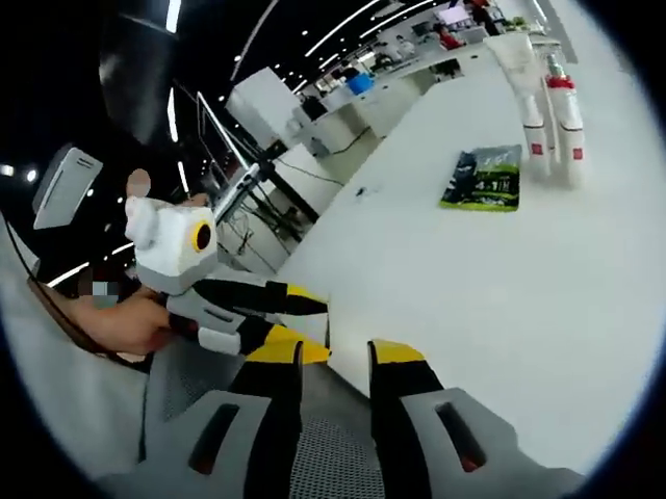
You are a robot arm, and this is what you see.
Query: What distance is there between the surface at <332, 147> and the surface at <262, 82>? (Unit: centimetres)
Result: 227.7 centimetres
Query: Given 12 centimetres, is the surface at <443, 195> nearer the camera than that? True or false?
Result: false
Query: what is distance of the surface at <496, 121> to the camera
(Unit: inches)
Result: 12.4 inches
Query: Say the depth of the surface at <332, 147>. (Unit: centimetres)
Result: 366.3 centimetres
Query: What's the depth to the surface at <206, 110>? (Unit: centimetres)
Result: 37.5 centimetres
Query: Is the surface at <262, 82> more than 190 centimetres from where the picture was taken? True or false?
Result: true
